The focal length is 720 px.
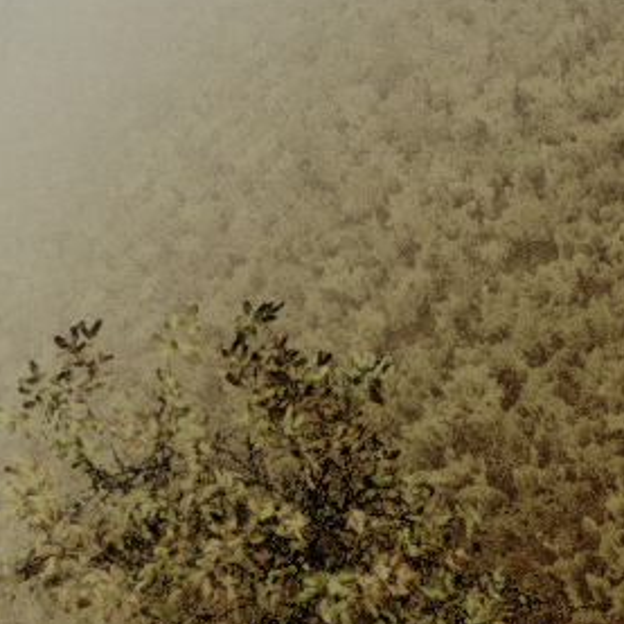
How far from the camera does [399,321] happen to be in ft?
31.6

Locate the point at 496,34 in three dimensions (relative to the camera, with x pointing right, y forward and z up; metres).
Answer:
(2.89, 12.37, 4.49)

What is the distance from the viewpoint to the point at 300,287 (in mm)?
10784

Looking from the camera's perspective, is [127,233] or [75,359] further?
[127,233]

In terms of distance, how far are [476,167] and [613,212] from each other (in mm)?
1954

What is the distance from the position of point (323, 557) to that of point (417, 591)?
672mm

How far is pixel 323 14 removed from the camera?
1563cm

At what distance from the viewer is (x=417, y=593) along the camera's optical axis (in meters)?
4.95

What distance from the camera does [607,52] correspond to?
35.8 feet

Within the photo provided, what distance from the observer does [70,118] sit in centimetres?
1933

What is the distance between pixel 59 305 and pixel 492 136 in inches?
331

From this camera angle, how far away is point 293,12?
1693 cm

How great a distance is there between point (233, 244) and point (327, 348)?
11.0ft

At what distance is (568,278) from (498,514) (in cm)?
296

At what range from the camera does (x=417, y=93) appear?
1199 centimetres

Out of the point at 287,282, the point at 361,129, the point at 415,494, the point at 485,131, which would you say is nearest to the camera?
the point at 415,494

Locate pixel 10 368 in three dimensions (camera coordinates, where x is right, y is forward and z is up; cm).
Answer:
(-578, 1304, -107)

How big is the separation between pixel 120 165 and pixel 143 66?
178 inches

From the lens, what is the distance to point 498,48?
12.3 metres

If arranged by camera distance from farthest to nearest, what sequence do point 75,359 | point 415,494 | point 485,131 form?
point 485,131, point 415,494, point 75,359

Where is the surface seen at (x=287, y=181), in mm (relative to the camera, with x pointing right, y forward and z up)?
(-486, 12083, 2162)

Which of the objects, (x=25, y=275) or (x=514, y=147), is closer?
(x=514, y=147)

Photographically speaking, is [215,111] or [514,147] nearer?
[514,147]
